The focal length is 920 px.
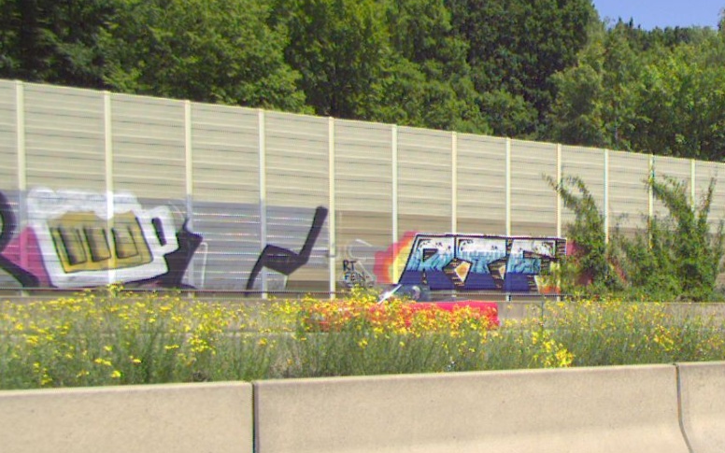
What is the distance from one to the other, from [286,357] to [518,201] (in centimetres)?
2344

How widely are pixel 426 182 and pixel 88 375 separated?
74.0 ft

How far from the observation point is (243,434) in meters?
5.85

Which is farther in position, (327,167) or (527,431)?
(327,167)

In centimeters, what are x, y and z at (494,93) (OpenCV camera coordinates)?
(604, -577, 4166)

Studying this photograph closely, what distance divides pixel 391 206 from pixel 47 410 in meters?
22.8

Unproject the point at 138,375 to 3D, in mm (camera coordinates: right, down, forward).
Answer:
(-1512, 994, 6575)

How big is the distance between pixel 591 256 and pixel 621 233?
5.59 feet

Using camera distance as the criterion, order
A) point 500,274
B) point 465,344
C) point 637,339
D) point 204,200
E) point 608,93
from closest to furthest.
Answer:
point 465,344 < point 637,339 < point 204,200 < point 500,274 < point 608,93

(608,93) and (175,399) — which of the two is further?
(608,93)

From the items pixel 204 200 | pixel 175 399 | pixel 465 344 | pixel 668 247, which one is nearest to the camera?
pixel 175 399

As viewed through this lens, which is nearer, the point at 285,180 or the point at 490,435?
the point at 490,435

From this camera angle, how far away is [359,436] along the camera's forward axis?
20.0 ft

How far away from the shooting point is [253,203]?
86.9ft

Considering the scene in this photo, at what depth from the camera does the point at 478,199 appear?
2927 centimetres

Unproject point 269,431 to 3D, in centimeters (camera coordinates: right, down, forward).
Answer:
(-57, 125, 588)

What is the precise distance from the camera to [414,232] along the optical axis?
28.4m

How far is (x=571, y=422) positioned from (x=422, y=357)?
125cm

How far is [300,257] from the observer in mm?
26948

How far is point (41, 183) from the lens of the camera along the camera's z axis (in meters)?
24.4

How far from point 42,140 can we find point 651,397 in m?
20.4

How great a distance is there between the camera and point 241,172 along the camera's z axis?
86.6 ft

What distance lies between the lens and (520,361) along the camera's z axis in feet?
24.5
